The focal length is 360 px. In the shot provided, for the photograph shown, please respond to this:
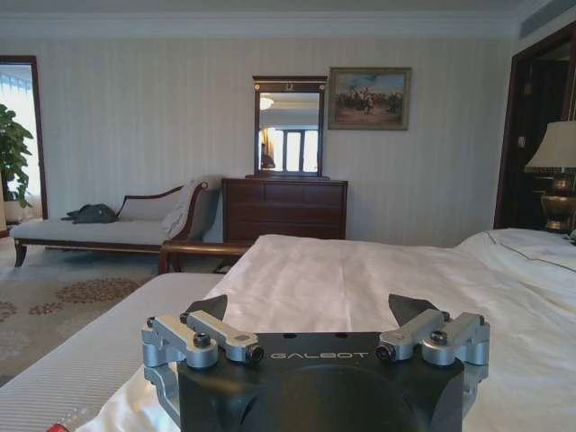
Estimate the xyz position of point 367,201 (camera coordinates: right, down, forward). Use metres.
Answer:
(0.799, -0.199, 3.675)

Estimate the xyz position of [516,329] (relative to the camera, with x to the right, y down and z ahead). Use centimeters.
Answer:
(53.0, 25.7, 82.8)

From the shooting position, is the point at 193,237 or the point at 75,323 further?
the point at 193,237

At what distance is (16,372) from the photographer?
167.2cm

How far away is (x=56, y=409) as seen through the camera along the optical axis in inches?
30.97

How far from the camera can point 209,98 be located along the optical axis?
363.1 centimetres

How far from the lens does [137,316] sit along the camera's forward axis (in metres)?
1.27

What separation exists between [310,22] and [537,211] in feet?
9.35

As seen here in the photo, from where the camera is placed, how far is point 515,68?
10.801ft

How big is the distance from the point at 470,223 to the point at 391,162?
1.03m

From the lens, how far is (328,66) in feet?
11.54

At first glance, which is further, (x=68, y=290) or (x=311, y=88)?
(x=311, y=88)

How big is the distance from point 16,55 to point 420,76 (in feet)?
13.66

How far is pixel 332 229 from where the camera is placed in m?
3.28

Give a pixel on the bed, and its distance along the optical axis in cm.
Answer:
(360, 280), 115.4 cm

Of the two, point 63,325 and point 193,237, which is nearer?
point 63,325

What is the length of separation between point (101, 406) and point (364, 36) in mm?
3656

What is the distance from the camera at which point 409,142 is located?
11.714ft
